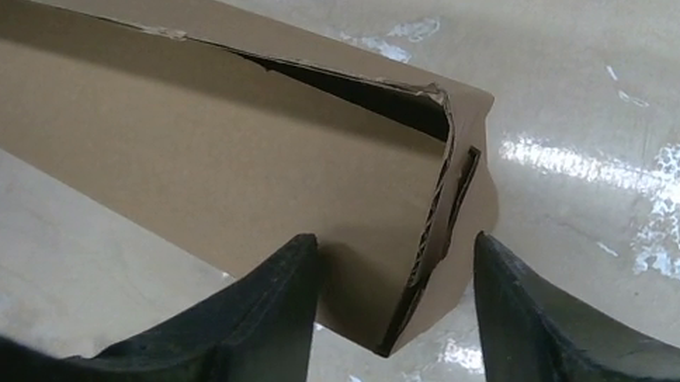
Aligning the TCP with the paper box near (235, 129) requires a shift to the left.
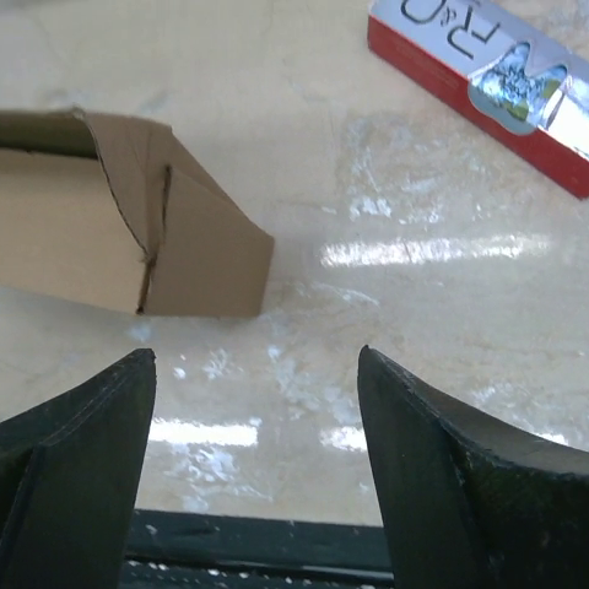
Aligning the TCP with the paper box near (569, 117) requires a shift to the right.
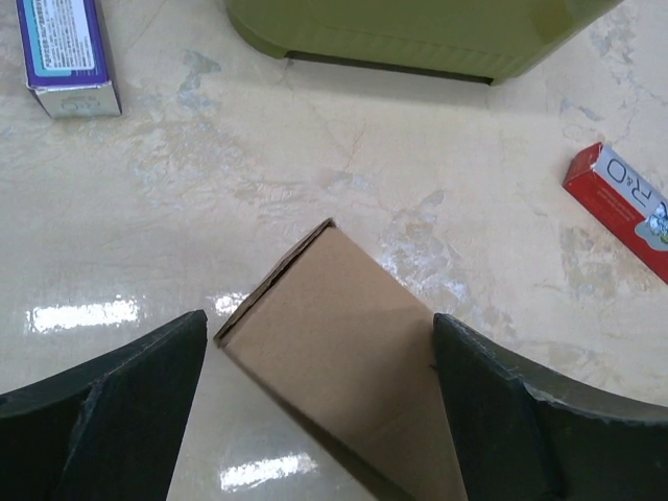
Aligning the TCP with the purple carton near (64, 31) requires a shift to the left.
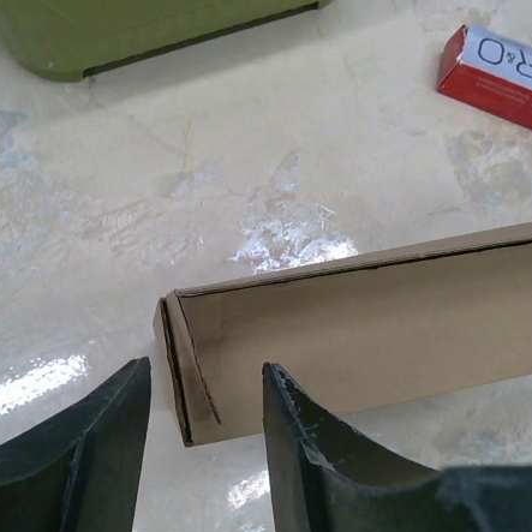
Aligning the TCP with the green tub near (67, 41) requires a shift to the left.
